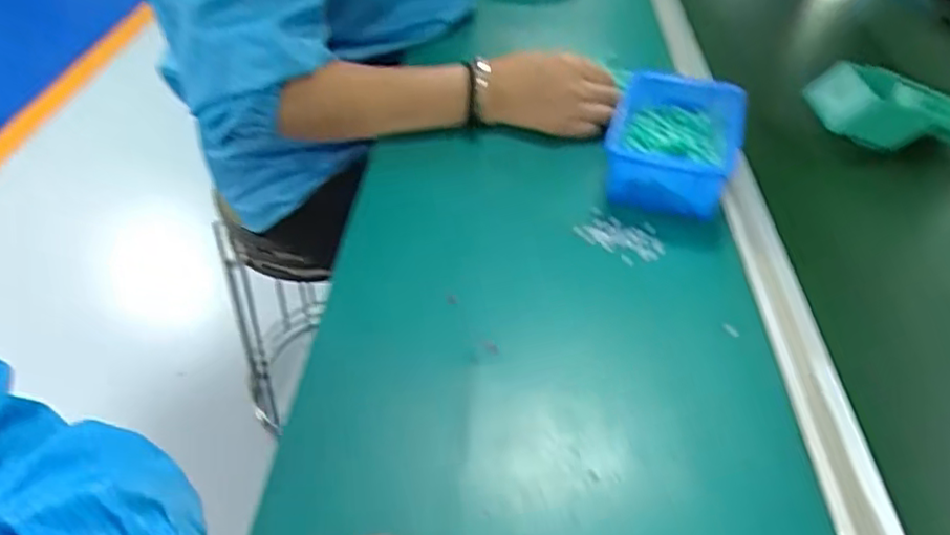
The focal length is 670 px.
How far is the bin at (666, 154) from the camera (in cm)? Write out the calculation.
Edges: (674, 74), (674, 214)
Real size ≈ 12.0 cm
Size in the image = 214 - 74 = 140 px
Depth = focal length * real size / size in the image = 670 * 12.0 / 140 = 57.4 cm
